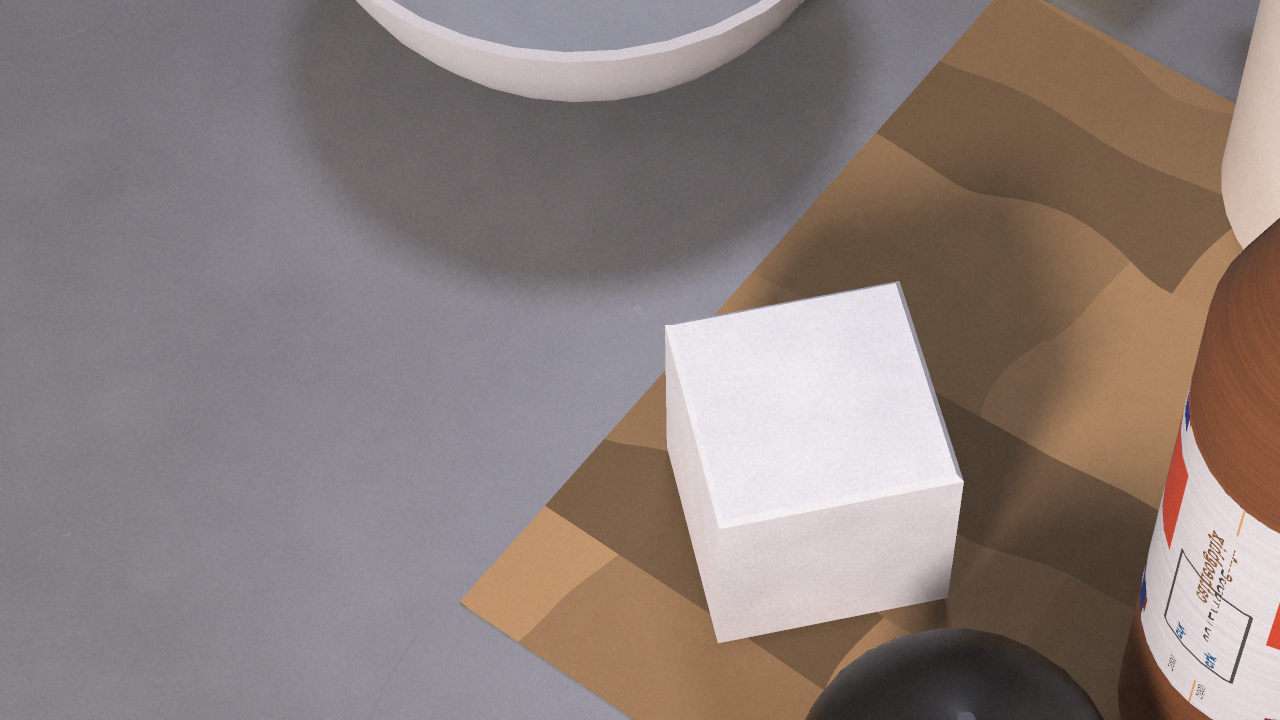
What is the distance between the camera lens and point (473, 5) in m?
0.765

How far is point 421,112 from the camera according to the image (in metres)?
0.752

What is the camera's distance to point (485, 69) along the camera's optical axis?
70.5cm

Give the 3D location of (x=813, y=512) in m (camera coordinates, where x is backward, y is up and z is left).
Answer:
(-0.630, -0.031, -0.036)

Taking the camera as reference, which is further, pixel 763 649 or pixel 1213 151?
pixel 1213 151

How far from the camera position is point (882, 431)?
0.638 m

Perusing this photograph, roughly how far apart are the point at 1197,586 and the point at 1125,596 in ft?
0.296

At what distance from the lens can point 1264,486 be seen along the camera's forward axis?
21.36 inches

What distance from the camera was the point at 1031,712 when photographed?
588 millimetres

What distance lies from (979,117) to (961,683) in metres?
0.201

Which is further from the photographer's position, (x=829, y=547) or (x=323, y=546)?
(x=323, y=546)

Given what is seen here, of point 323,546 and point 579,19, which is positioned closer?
point 323,546

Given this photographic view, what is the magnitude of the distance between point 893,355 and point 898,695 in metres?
0.087

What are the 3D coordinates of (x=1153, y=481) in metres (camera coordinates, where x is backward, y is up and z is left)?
(-0.690, -0.027, -0.115)

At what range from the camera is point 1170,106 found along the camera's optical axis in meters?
0.749

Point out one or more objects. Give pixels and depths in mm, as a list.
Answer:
- block (811, 461): 634 mm

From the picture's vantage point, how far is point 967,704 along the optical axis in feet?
1.923
